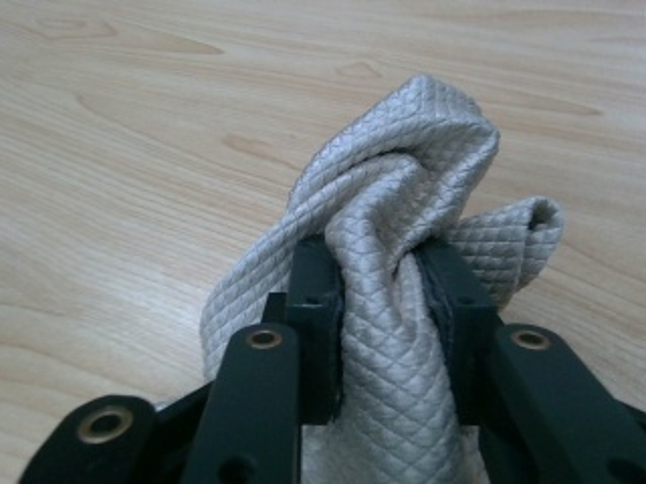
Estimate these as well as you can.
the grey quilted cloth near [410, 152] depth (from camera) (metres) = 0.093
the point at [390, 251] to the grey quilted cloth near [410, 152] straight line (metres) = 0.022
z offset the point at [358, 55] from the point at [566, 265] (metres) = 0.069
the point at [582, 105] vs the point at [600, 301] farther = point at [582, 105]
the point at [600, 301] to the point at [21, 273] straight line (metres) = 0.201
camera proximity the point at [21, 273] vs the point at [390, 251] = point at [390, 251]
the point at [644, 146] camera distance (metres) = 0.156
